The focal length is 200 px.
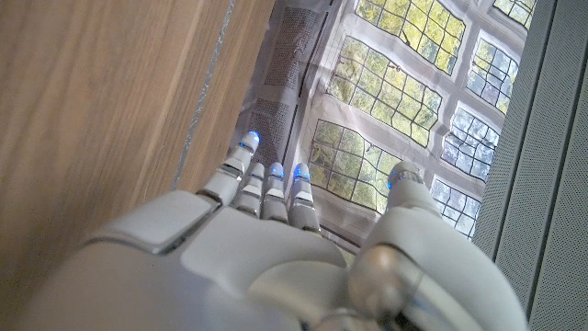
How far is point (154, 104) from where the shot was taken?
0.211 metres

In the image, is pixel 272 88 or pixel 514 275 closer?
pixel 272 88

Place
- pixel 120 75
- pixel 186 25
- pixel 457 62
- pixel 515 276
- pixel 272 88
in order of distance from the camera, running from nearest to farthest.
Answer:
1. pixel 120 75
2. pixel 186 25
3. pixel 272 88
4. pixel 457 62
5. pixel 515 276

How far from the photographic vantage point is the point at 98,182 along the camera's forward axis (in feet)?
0.560

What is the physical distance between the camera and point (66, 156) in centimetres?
13.8

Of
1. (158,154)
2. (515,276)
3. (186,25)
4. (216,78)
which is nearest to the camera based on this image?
(186,25)

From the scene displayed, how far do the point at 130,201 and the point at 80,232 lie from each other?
55 millimetres

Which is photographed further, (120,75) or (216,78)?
(216,78)

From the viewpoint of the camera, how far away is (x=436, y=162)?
24.88 inches

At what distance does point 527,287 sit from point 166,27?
167.8 cm

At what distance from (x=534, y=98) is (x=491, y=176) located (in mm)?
504

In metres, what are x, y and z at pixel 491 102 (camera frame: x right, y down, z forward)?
(0.635, -0.213, 0.668)

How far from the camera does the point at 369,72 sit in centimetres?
55.6

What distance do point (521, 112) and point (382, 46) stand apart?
143.0 centimetres

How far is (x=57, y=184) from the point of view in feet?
0.451

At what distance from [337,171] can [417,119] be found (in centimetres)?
29.8

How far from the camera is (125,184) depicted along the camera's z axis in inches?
8.01

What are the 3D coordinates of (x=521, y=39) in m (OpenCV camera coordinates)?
(0.754, -0.416, 0.687)

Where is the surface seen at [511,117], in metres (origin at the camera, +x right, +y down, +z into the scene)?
(1.436, -0.344, 1.369)

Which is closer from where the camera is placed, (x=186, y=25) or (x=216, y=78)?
(x=186, y=25)

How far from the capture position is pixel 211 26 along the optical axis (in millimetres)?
277

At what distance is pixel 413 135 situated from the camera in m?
0.604

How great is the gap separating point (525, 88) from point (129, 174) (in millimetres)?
2088
